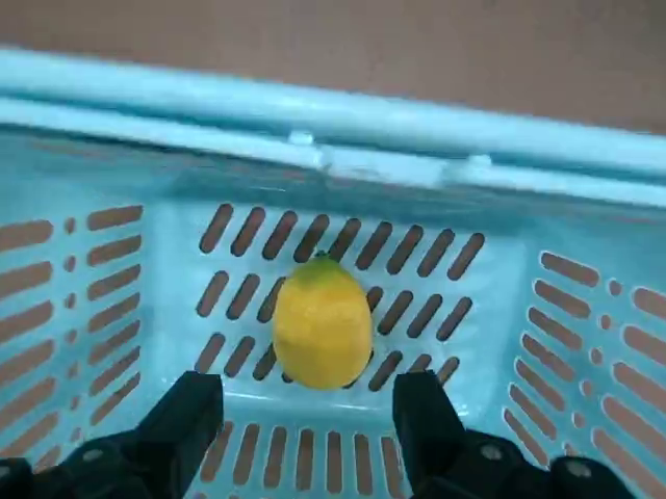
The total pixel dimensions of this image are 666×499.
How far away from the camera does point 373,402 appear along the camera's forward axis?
30.5 centimetres

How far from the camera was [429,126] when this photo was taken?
9.5cm

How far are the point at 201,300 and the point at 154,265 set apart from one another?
0.04 meters

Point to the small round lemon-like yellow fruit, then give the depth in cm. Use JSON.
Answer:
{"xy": [322, 324], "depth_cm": 23.5}

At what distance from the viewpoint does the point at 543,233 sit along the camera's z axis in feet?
0.86

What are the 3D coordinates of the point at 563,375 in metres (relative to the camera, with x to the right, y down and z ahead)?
(0.133, 0.071, 0.233)

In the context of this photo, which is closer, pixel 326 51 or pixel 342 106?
pixel 342 106

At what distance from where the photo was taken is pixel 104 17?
25.0 centimetres

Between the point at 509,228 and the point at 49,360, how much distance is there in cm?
27.9

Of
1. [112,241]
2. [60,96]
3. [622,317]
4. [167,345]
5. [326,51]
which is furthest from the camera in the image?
[167,345]

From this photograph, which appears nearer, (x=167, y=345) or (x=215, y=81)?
(x=215, y=81)

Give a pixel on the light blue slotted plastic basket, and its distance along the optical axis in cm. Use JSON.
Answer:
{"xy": [313, 114], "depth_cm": 9.4}

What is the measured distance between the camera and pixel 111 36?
0.827 ft

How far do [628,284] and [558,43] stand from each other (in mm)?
163

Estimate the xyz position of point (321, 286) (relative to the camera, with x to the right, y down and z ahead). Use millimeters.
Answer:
(-9, 19, 239)

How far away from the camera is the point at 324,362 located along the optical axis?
24.0 centimetres

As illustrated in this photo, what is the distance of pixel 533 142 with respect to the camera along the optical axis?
0.10m

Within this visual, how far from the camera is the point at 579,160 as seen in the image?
0.318 feet

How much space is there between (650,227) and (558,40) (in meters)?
0.15
